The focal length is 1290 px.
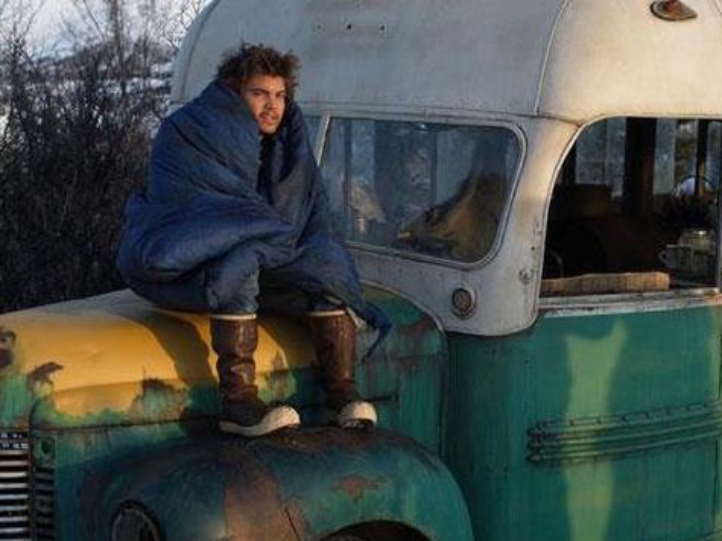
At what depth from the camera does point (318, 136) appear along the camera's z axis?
5168 mm

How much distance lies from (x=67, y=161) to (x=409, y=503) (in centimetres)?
691

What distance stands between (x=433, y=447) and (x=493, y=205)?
917 millimetres

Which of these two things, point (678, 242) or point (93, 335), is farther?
point (678, 242)

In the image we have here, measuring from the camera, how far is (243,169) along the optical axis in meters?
4.30

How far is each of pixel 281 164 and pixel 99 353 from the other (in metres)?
0.94

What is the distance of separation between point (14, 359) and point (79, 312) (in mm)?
405

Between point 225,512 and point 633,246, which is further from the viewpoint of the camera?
point 633,246

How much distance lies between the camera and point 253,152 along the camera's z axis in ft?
14.2

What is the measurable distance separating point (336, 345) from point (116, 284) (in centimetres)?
556

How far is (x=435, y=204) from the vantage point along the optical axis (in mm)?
4849

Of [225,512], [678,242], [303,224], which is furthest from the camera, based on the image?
[678,242]

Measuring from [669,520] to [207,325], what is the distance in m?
2.11

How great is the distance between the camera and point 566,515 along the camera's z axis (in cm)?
485

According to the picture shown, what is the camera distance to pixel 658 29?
4.89m

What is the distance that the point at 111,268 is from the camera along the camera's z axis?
948 centimetres

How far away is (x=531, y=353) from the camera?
467cm

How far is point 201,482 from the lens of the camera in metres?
3.74

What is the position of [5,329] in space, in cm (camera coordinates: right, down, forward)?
(-108, 18, 404)

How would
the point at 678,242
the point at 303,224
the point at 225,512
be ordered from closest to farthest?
the point at 225,512 → the point at 303,224 → the point at 678,242

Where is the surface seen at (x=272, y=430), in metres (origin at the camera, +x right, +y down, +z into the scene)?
(-0.27, 0.50, 4.02)

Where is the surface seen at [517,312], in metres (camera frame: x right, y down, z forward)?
(0.56, 0.15, 4.61)
